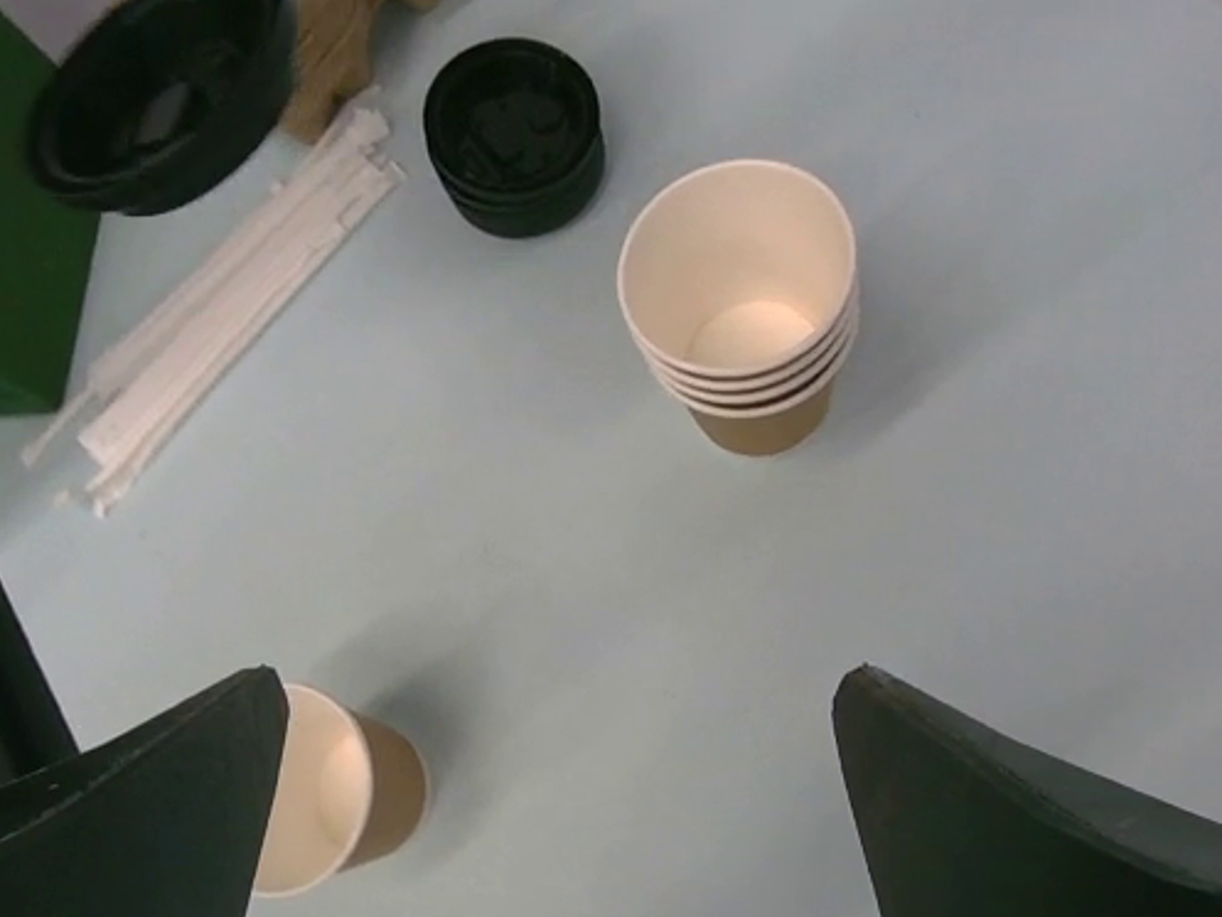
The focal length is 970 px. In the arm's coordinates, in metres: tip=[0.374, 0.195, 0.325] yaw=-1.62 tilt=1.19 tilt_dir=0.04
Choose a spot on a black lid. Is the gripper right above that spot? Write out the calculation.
Black lid: at (512, 121)
Going straight down, the gripper lands at: (719, 802)
Offset right in the image ≈ -0.088 m
Offset up in the image ≈ 0.352 m
Image right, in the arm's axes = (cos(yaw), sin(yaw)) = (cos(-1.62), sin(-1.62)) = (-0.049, -0.999)
Image up, in the arm's axes = (-sin(yaw), cos(yaw)) = (0.999, -0.049)
Move = offset right × image right + offset up × image up = -0.088 × (-0.049, -0.999) + 0.352 × (0.999, -0.049) = (0.356, 0.071) m
New position = tip + move = (0.374, 0.195) + (0.356, 0.071) = (0.730, 0.266) m
Length of the move = √(0.356² + 0.071²) = 0.363 m
Lined up (within 0.02 m)? 0.363 ≥ 0.02, so no
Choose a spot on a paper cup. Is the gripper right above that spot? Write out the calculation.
Paper cup: at (741, 256)
Going straight down, the gripper lands at: (719, 802)
Offset right in the image ≈ 0.027 m
Offset up in the image ≈ 0.222 m
Image right, in the arm's axes = (cos(yaw), sin(yaw)) = (cos(-1.62), sin(-1.62)) = (-0.049, -0.999)
Image up, in the arm's axes = (-sin(yaw), cos(yaw)) = (0.999, -0.049)
Move = offset right × image right + offset up × image up = 0.027 × (-0.049, -0.999) + 0.222 × (0.999, -0.049) = (0.220, -0.038) m
New position = tip + move = (0.374, 0.195) + (0.220, -0.038) = (0.594, 0.157) m
Length of the move = √(0.220² + (-0.038)²) = 0.223 m
Lined up (within 0.02 m)? 0.223 ≥ 0.02, so no
